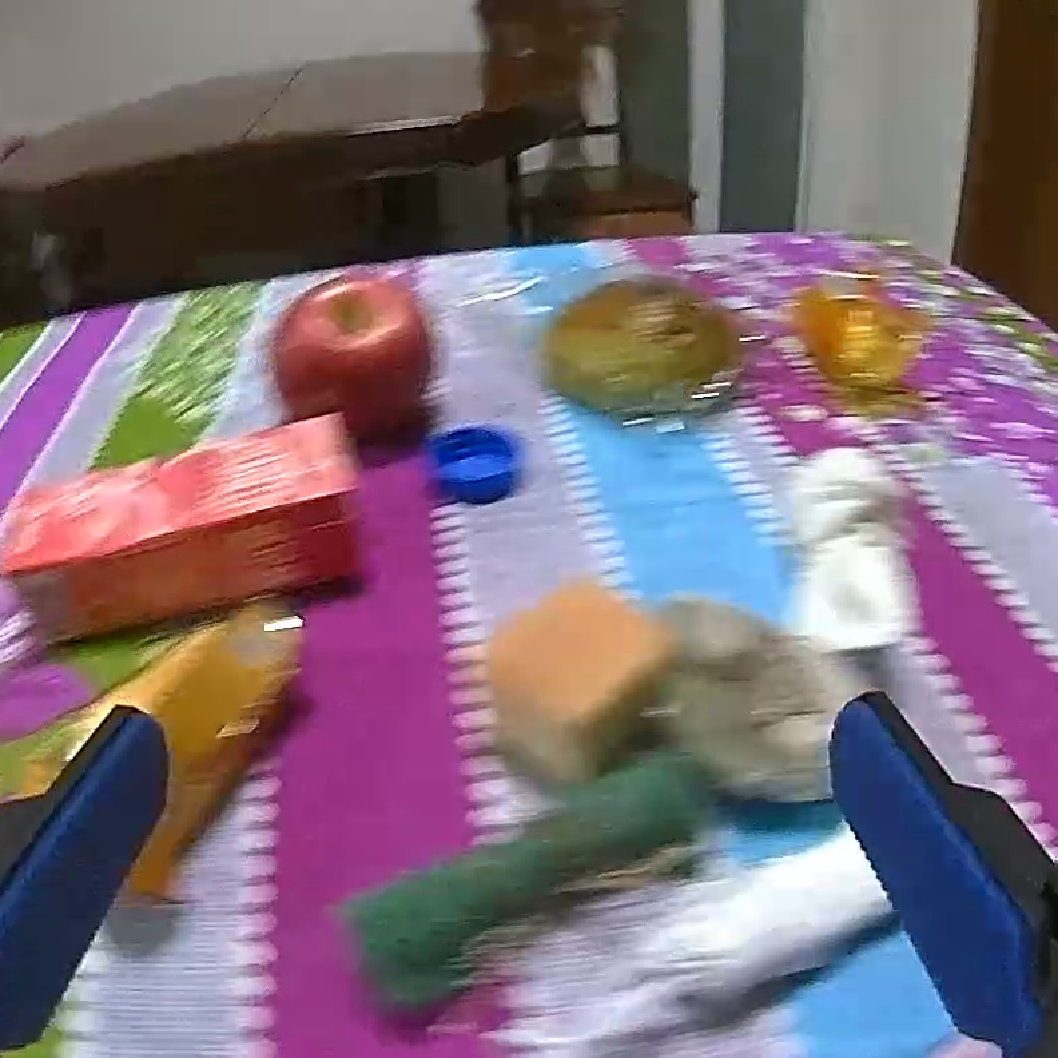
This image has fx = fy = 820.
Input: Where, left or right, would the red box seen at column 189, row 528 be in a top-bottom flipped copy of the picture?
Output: Left.
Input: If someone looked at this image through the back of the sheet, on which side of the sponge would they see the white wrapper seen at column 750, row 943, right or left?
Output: Left.
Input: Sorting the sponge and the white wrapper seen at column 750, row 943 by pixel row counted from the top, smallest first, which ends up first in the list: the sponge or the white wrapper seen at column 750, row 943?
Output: The sponge.
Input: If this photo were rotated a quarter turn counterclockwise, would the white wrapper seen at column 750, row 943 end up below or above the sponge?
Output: Above.
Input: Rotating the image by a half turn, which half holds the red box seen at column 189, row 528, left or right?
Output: Right.
